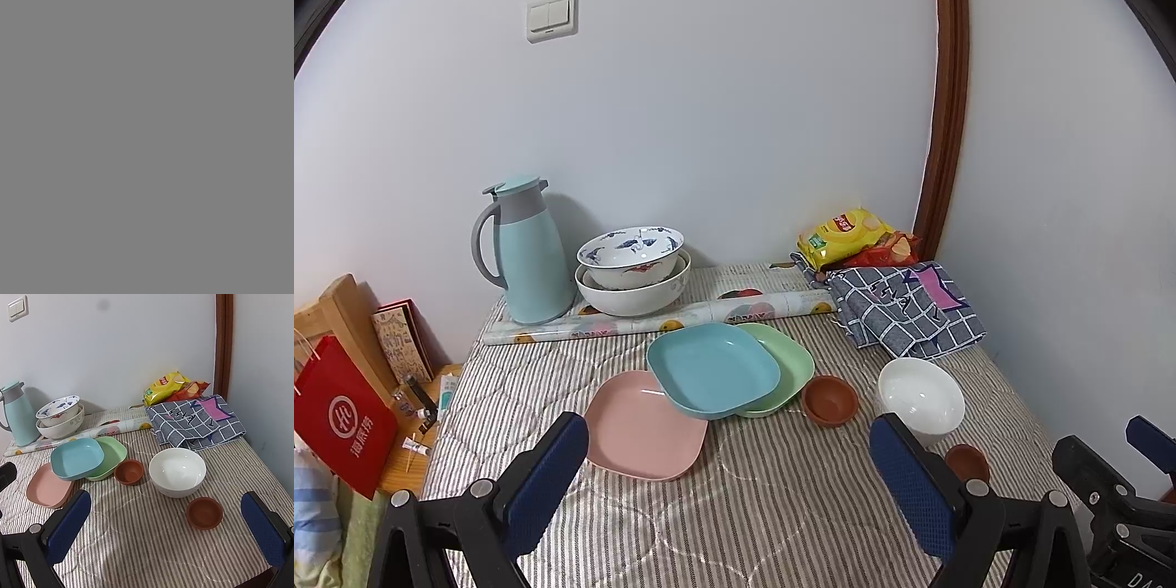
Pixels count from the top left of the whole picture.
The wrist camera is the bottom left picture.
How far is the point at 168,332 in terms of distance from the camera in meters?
0.592

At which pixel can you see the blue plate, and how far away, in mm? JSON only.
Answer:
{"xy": [78, 458], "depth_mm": 457}

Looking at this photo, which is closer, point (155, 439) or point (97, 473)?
point (97, 473)

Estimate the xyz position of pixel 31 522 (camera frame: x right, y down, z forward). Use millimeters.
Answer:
(-297, 200, 340)

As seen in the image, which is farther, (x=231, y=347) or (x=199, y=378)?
(x=199, y=378)

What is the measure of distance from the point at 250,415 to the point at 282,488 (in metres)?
0.349

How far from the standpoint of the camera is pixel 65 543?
0.243 ft

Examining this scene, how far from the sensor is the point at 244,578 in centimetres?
20.9

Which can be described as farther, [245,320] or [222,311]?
[222,311]

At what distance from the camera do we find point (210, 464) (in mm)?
442

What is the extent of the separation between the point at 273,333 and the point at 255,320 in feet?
0.331

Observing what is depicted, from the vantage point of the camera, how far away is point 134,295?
48.5cm

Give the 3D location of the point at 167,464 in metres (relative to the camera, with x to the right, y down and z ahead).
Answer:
(0.047, 0.056, 0.412)

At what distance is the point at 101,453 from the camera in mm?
445

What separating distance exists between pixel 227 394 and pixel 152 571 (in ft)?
2.490

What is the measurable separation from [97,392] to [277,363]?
669mm

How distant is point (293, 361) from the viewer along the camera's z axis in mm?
329

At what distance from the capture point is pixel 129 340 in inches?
23.23
